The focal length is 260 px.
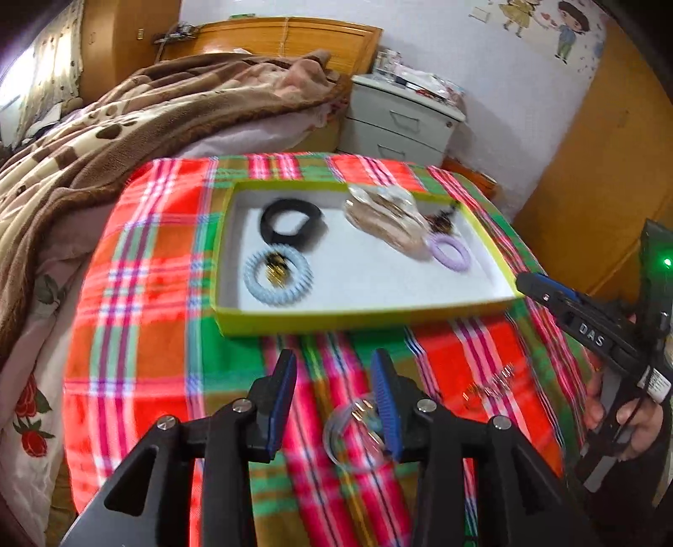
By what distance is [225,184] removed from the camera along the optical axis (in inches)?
10.36

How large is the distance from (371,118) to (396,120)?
89mm

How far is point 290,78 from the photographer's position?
62.5 centimetres

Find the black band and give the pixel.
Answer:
[292, 224]

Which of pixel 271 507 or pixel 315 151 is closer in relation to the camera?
pixel 271 507

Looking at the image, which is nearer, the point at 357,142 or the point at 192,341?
the point at 192,341

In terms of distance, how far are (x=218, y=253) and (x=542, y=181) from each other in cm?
153.8

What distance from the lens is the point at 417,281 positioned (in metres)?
0.23

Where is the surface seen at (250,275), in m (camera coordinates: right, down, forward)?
(-0.065, -0.011, 0.196)

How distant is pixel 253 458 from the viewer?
0.06 metres

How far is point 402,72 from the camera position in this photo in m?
0.74

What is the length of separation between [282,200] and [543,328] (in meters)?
0.34

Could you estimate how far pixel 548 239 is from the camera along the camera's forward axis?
93.4 cm

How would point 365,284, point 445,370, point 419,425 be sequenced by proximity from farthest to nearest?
point 365,284 > point 445,370 > point 419,425

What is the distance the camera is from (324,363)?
172 millimetres

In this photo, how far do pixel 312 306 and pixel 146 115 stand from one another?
743mm

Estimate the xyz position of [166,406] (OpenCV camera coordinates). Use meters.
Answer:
(-0.106, 0.074, 0.127)

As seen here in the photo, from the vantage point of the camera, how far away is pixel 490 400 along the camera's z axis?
0.18 m
